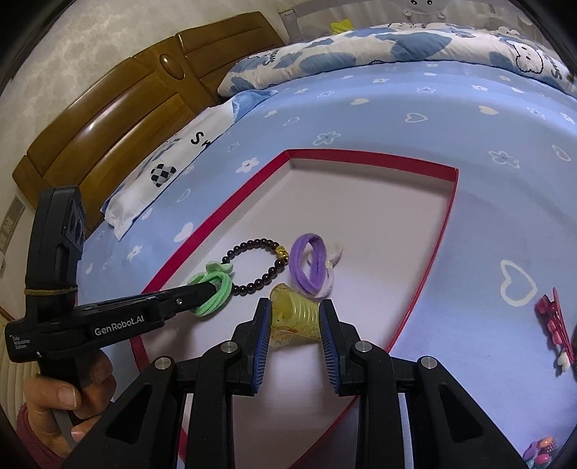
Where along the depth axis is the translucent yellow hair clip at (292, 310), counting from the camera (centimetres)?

It's about 11.5 centimetres away.

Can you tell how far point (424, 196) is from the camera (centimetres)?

Roughly 16.8 centimetres.

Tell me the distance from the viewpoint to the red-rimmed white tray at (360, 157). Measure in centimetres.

It's about 21.0 centimetres away.

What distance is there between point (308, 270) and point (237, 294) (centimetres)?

That's roughly 6.6 centimetres.

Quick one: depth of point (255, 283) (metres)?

The depth is 0.178 metres.

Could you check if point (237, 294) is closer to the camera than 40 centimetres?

Yes.

